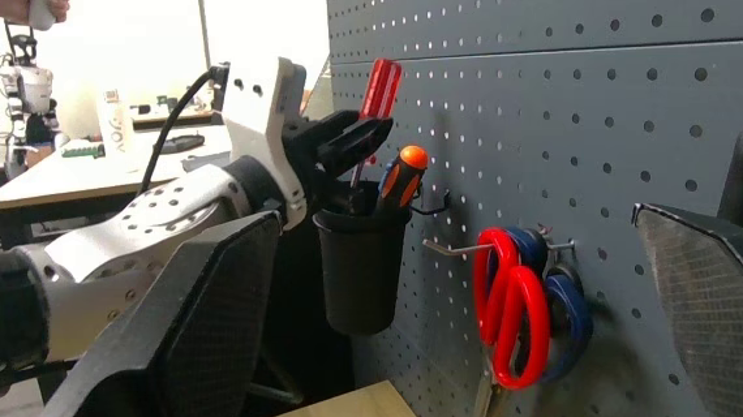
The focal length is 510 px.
Operator: The screwdriver located at column 404, row 172 — how long is it?
Robot: 5.7 cm
Operator: the screwdriver located at column 404, row 172, width
Robot: 2.7 cm
